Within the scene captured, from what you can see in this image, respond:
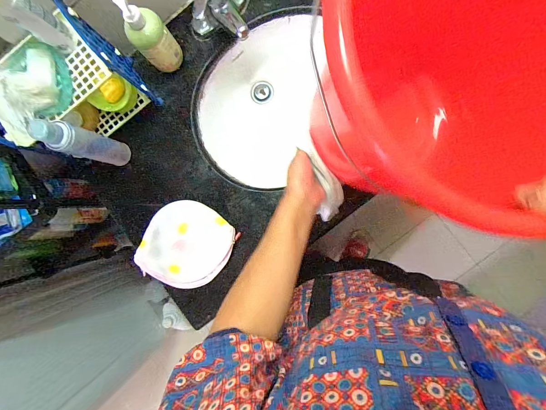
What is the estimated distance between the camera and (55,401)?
729 mm

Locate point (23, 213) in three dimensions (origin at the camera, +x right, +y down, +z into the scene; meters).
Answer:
(-0.476, 0.017, 0.525)

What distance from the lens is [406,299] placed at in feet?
0.958

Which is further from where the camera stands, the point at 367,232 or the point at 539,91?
the point at 367,232

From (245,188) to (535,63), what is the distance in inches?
19.52

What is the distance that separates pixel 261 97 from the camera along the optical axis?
76.3 cm

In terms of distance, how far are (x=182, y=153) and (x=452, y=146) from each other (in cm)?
53.2

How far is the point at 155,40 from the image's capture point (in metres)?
0.501

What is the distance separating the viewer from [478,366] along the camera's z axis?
0.200m

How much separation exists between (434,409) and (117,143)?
0.651 metres

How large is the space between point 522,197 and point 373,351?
16.3 cm

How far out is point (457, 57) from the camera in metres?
0.416

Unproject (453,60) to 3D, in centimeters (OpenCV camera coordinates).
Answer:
(27.6, -22.0, 42.2)

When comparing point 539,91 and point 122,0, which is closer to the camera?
point 539,91

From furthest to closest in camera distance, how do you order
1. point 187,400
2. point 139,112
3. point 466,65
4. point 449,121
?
point 139,112
point 449,121
point 466,65
point 187,400

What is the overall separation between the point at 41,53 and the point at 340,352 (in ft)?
2.027

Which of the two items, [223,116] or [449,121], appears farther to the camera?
[223,116]

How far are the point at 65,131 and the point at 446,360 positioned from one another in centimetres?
59.4

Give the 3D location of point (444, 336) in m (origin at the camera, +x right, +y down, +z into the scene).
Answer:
(0.142, 0.109, 0.229)

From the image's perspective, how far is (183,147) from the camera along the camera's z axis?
0.618 meters

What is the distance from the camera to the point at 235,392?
0.228 m

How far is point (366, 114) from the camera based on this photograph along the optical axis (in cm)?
18.6

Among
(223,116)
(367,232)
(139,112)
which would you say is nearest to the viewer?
(139,112)
